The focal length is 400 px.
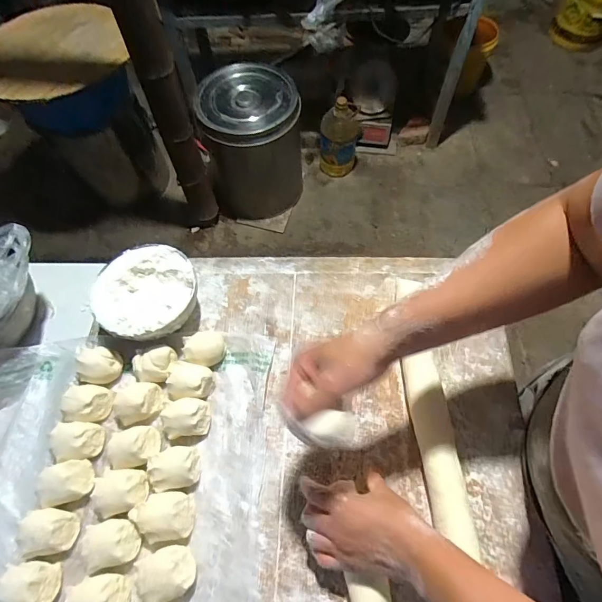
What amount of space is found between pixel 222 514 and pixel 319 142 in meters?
1.649

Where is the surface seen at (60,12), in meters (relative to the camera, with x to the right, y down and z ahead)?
(-0.734, -0.882, 1.208)

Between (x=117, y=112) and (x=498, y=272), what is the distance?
1.604 m

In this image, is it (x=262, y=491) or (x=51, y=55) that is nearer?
(x=262, y=491)

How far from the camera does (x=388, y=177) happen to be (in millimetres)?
1859

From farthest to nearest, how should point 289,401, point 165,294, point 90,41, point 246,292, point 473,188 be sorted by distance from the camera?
point 473,188 > point 90,41 > point 246,292 > point 165,294 > point 289,401

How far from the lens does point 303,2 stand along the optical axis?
52.95 inches

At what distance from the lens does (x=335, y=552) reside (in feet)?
1.319

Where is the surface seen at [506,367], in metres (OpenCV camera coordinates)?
(0.282, 0.091, 0.541)

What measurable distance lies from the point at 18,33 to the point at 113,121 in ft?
1.162

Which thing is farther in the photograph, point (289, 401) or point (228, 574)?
point (228, 574)

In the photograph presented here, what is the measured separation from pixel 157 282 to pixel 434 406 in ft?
1.345

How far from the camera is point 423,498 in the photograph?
0.467 metres

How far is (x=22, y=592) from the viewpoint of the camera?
418 mm

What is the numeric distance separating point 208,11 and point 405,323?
1480 mm

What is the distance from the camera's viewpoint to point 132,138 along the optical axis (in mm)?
1616

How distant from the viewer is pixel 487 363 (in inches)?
21.33

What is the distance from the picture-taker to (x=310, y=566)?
0.446m

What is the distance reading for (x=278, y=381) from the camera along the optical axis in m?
0.547

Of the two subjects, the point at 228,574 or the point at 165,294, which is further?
the point at 165,294

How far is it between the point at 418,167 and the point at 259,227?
82.3 cm

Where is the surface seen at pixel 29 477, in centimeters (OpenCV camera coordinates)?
(-35.7, 23.3, 52.1)

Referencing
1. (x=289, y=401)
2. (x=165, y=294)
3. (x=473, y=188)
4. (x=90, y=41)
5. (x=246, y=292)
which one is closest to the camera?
(x=289, y=401)
